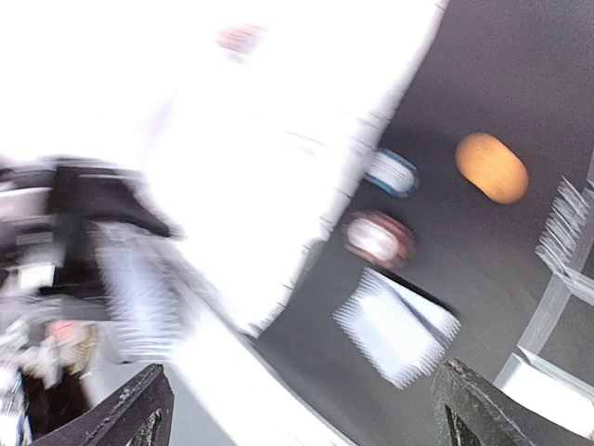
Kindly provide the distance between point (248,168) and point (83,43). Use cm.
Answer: Roughly 45.3 centimeters.
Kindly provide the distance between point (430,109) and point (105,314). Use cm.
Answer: Roughly 35.7 centimeters.
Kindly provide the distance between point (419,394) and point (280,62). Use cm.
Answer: Roughly 52.4 centimeters.
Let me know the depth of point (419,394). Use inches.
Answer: 10.0 inches, roughly.
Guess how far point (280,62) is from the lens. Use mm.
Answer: Approximately 503 millimeters.
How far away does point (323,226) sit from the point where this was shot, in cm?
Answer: Roughly 36.9 centimeters from the viewpoint.
